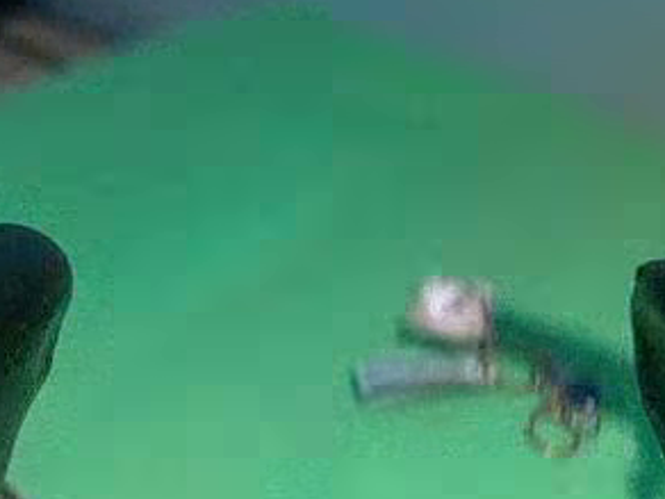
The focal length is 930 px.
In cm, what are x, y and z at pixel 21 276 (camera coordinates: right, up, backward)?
(-3.0, -0.3, -8.8)

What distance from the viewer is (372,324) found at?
0.43m

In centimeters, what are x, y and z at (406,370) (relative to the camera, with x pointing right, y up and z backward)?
(3.0, -5.1, -40.1)

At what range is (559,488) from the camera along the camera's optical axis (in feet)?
1.22

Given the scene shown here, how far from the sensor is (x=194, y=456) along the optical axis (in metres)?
0.36

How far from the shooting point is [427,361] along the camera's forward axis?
0.41 metres

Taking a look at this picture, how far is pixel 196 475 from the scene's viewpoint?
0.36 meters

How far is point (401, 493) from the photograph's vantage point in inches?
14.22

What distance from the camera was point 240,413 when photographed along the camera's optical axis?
0.38 m

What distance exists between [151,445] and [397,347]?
0.12 meters

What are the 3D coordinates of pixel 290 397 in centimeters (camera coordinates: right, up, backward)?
(-1.8, -6.1, -39.0)

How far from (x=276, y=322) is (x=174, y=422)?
0.07 metres

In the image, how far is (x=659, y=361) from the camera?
9.7cm

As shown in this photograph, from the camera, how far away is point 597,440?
1.283ft
